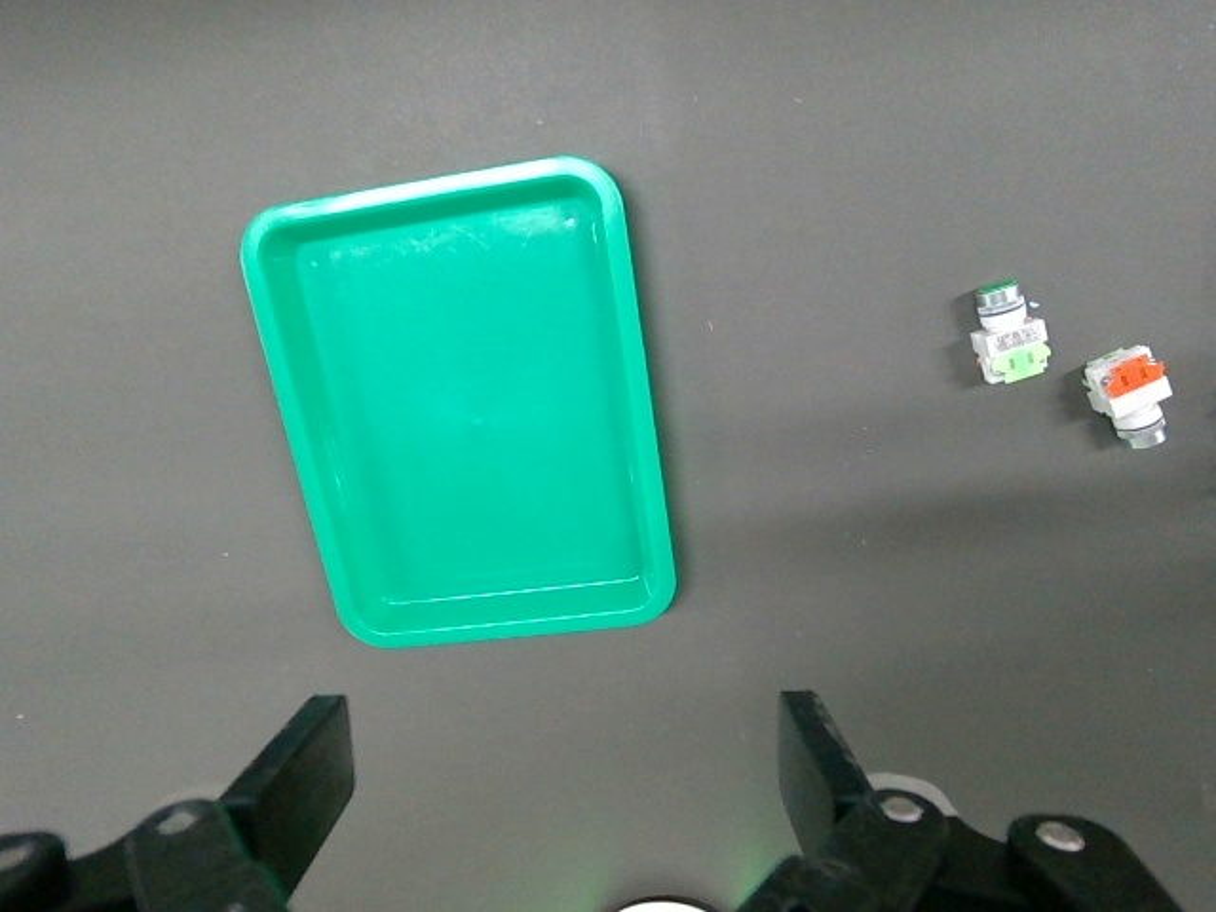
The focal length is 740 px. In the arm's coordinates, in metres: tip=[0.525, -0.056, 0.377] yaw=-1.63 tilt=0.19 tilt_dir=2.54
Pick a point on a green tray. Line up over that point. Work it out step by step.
Green tray: at (458, 399)
Going straight down, the gripper lands at: (649, 426)
Error right in the picture: about -0.141 m
Error up in the picture: about 0.014 m
Picture right, in the arm's axes = (cos(yaw), sin(yaw)) = (cos(-1.63), sin(-1.63)) = (-0.059, -0.998)
Picture up, in the arm's axes = (-sin(yaw), cos(yaw)) = (0.998, -0.059)
Move = error right * picture right + error up * picture up = -0.141 * (-0.059, -0.998) + 0.014 * (0.998, -0.059) = (0.022, 0.140) m
Goal = tip + move = (0.525, -0.056) + (0.022, 0.140) = (0.547, 0.084) m
Distance to move = sqrt(0.022^2 + 0.140^2) = 0.142 m
Lined up to begin with (within 0.02 m)? 0.142 >= 0.02, so no
